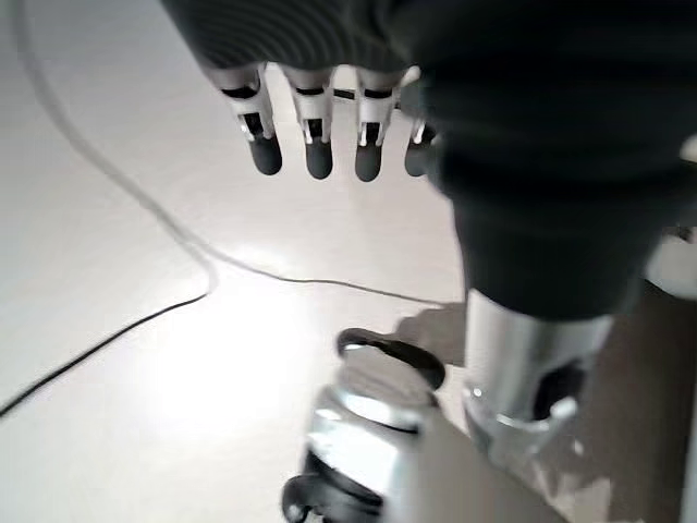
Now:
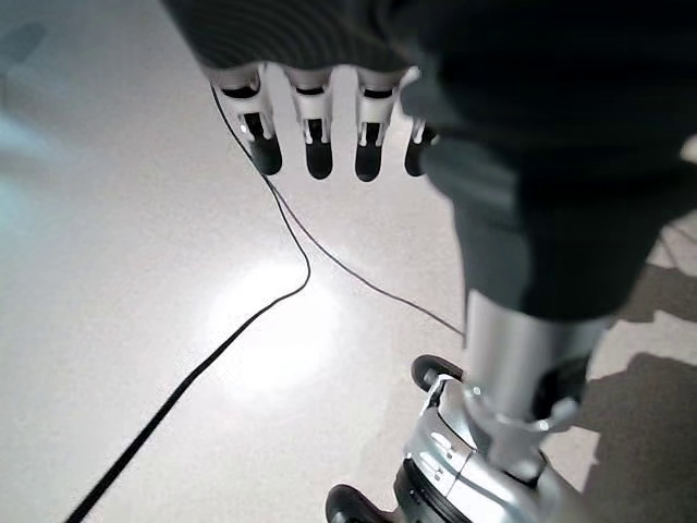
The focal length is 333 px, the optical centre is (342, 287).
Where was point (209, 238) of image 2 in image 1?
[87, 268]
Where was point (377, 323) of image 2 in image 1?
[290, 315]
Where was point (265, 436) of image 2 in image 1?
[199, 462]
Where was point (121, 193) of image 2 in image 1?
out of view
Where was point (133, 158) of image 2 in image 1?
out of view
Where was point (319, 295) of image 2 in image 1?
[226, 302]
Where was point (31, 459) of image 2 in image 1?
out of view
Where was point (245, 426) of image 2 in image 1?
[176, 458]
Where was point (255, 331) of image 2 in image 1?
[164, 357]
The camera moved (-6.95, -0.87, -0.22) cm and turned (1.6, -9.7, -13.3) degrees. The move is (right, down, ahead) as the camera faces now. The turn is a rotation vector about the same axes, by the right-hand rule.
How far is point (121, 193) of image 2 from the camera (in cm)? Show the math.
In image 1: out of view, so can't triangulate
Depth by eye: about 86.6 cm
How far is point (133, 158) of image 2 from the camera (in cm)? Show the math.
In image 1: out of view, so can't triangulate
Depth by eye: about 88.9 cm
